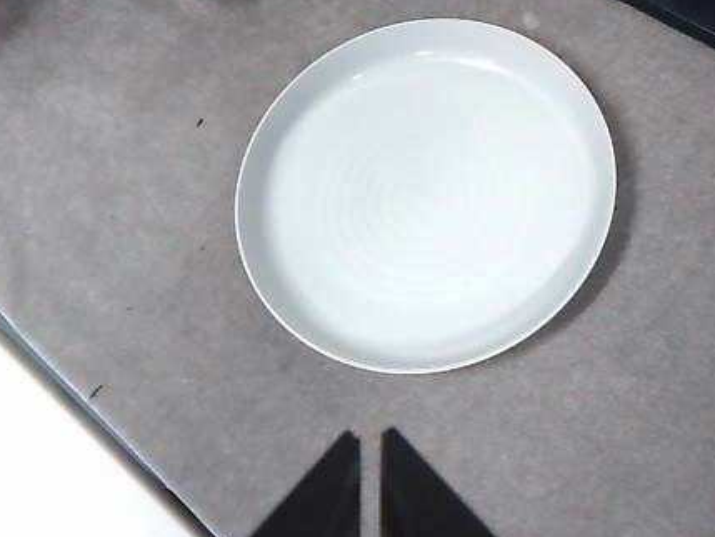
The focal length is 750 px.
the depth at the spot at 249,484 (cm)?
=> About 35.5 cm from the camera.
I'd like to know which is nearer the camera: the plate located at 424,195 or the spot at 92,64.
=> The plate located at 424,195 is nearer.
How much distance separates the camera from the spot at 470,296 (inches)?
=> About 13.9 in.
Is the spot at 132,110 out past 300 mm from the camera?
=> yes
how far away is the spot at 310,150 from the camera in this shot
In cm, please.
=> Close to 39.9 cm.
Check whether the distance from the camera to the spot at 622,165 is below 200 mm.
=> no
